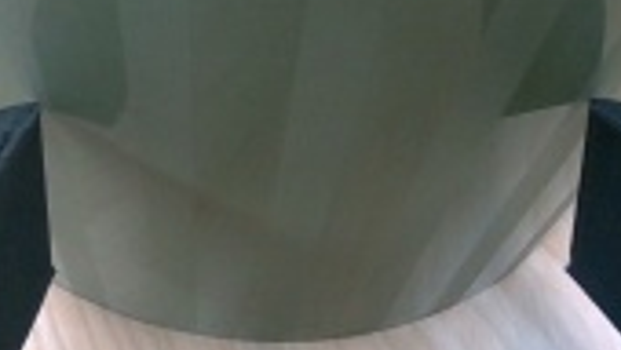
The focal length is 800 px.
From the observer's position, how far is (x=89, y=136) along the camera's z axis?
0.091m

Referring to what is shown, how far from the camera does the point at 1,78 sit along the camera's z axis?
87 mm

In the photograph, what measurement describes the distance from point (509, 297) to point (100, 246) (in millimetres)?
84

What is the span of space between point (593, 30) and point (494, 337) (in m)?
0.086

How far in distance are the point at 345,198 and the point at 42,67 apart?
4.9 cm

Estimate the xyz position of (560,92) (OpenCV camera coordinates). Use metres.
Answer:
(0.027, -0.009, 0.089)

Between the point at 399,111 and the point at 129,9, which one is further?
the point at 399,111

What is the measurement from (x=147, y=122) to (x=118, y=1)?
0.017 meters

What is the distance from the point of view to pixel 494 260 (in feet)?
0.493

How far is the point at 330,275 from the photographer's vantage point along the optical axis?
0.132 m

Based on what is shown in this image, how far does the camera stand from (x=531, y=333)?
0.518 feet

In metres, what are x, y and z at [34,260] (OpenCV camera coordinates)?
(-0.031, 0.010, 0.088)

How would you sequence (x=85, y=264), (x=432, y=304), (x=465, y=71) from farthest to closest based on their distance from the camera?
(x=432, y=304) > (x=85, y=264) > (x=465, y=71)

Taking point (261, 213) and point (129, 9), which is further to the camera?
point (261, 213)

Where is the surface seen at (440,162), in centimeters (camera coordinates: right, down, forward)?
(1.6, -0.2, 10.0)

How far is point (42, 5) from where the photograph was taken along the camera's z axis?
0.248 feet

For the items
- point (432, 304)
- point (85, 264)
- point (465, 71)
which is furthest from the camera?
point (432, 304)

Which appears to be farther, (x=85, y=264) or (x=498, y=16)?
(x=85, y=264)

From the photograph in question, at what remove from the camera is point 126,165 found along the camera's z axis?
94mm

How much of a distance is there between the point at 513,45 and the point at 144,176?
4.6cm

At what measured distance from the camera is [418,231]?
0.416 ft

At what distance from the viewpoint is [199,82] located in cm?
8.1
